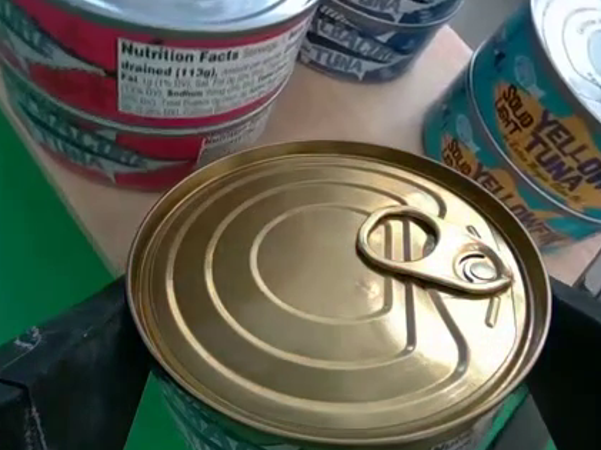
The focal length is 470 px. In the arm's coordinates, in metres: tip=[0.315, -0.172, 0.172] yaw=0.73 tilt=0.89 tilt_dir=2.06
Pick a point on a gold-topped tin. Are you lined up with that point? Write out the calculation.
Gold-topped tin: at (340, 282)
Where the gripper would land, going straight down: (342, 296)
Offset right in the image ≈ -0.008 m
Offset up in the image ≈ -0.004 m
Image right, in the arm's axes = (cos(yaw), sin(yaw)) = (cos(0.73), sin(0.73)) = (0.745, 0.667)
Image up, in the arm's axes = (-sin(yaw), cos(yaw)) = (-0.667, 0.745)
Move = offset right × image right + offset up × image up = -0.008 × (0.745, 0.667) + (-0.004) × (-0.667, 0.745) = (-0.003, -0.008) m
New position = tip + move = (0.315, -0.172) + (-0.003, -0.008) = (0.312, -0.180) m
Distance to move = √((-0.003)² + (-0.008)²) = 0.009 m
Lined up (within 0.02 m)? 0.009 < 0.02, so yes
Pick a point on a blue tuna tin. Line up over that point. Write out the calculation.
Blue tuna tin: at (584, 103)
Where the gripper would land, going straight down: (342, 296)
Offset right in the image ≈ 0.062 m
Offset up in the image ≈ 0.052 m
Image right, in the arm's axes = (cos(yaw), sin(yaw)) = (cos(0.73), sin(0.73)) = (0.745, 0.667)
Image up, in the arm's axes = (-sin(yaw), cos(yaw)) = (-0.667, 0.745)
Move = offset right × image right + offset up × image up = 0.062 × (0.745, 0.667) + 0.052 × (-0.667, 0.745) = (0.012, 0.080) m
New position = tip + move = (0.315, -0.172) + (0.012, 0.080) = (0.327, -0.092) m
Distance to move = √(0.012² + 0.080²) = 0.081 m
Already lined up (within 0.02 m)? 0.081 ≥ 0.02, so no
